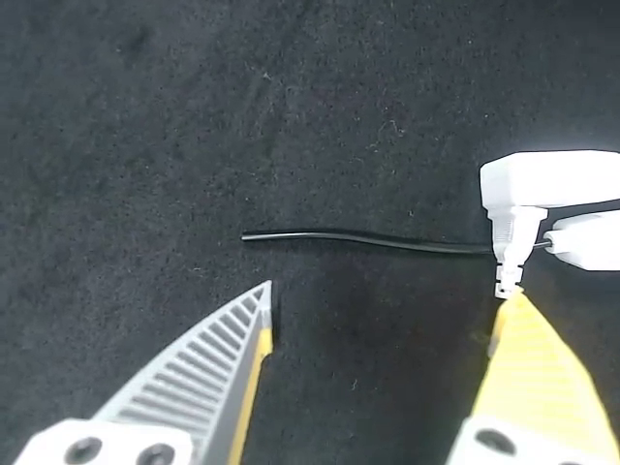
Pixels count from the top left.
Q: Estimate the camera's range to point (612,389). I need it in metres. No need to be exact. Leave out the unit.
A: 0.20
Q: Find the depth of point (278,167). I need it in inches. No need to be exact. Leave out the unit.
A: 7
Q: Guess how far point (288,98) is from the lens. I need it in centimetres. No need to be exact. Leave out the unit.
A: 18
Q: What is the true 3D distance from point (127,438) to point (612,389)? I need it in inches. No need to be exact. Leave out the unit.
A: 8
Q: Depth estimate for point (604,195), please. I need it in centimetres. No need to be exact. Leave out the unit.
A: 18
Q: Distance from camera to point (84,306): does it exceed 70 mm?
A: yes
